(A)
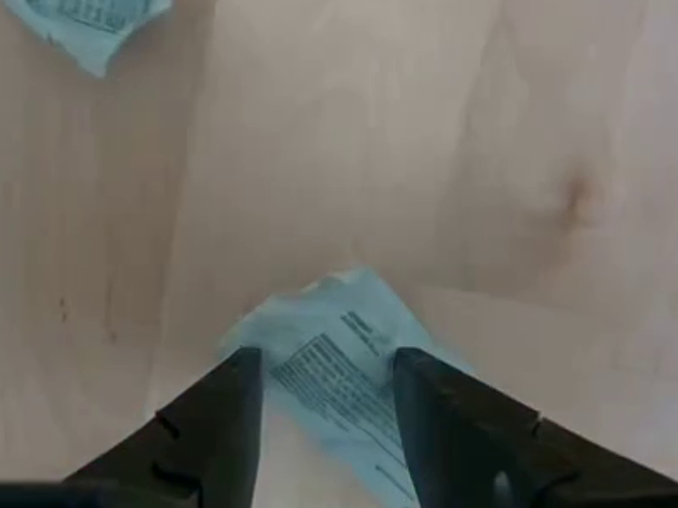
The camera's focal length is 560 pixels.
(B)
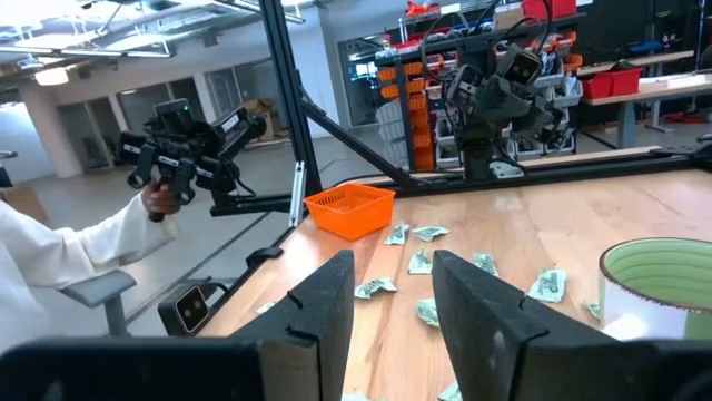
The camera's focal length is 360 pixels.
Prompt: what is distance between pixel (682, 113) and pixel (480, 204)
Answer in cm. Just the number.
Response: 420.0

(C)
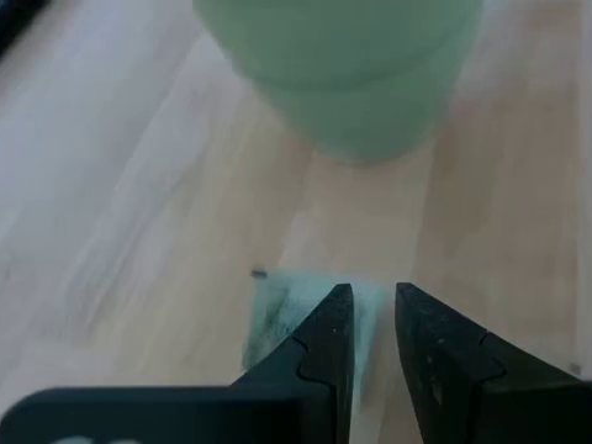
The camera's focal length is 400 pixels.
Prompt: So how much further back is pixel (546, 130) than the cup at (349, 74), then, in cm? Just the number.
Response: 3.0

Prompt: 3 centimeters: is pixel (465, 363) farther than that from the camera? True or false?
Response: true

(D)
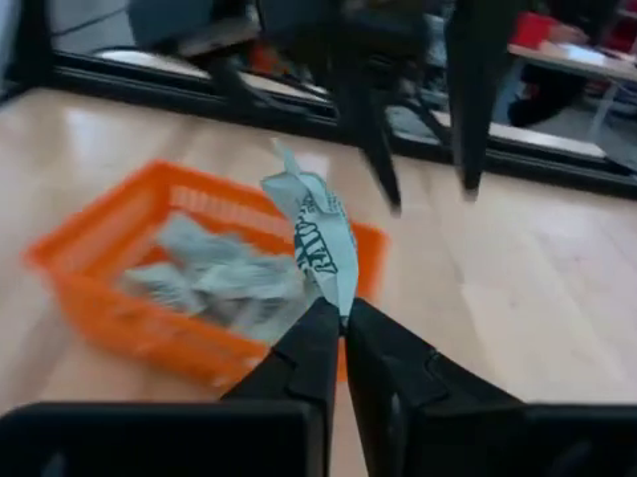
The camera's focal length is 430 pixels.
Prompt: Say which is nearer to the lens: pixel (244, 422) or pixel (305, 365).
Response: pixel (244, 422)

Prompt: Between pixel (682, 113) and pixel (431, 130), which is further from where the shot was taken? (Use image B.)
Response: pixel (682, 113)

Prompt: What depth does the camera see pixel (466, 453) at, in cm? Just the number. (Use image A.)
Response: 7.6

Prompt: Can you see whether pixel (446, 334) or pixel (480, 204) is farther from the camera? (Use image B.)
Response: pixel (480, 204)

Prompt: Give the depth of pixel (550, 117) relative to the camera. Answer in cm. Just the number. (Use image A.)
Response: 10.7

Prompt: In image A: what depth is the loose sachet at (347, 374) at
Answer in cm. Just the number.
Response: 11.0

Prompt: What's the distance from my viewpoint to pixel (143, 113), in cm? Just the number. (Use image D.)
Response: 45.0

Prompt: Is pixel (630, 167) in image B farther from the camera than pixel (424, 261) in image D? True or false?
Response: true

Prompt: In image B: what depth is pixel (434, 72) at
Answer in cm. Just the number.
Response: 229.6

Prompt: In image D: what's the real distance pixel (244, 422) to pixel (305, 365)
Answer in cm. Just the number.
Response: 3.5

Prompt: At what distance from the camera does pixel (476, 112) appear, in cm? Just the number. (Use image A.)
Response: 10.3

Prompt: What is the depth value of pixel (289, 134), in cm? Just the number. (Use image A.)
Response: 9.9

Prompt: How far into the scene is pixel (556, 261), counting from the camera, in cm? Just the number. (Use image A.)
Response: 11.4

